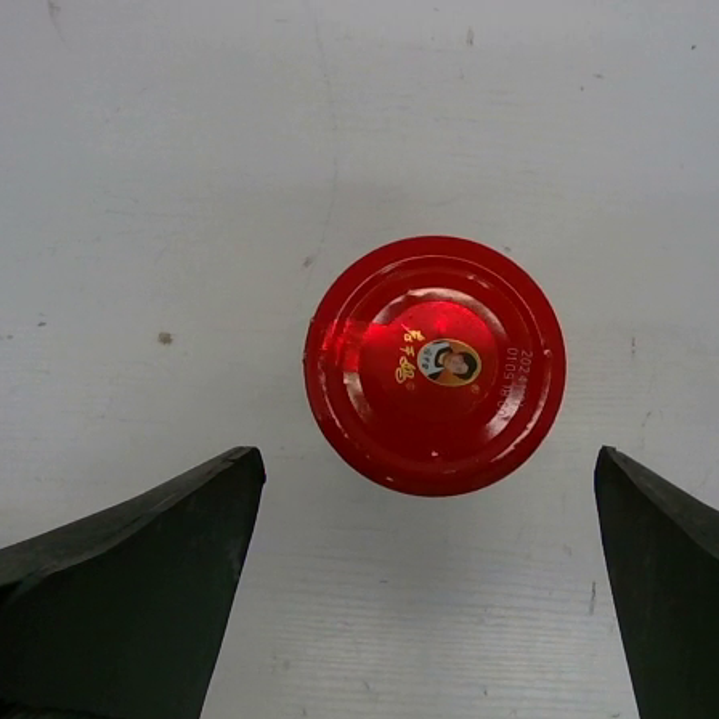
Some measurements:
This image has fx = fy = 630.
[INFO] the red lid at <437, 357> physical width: 6.5 centimeters
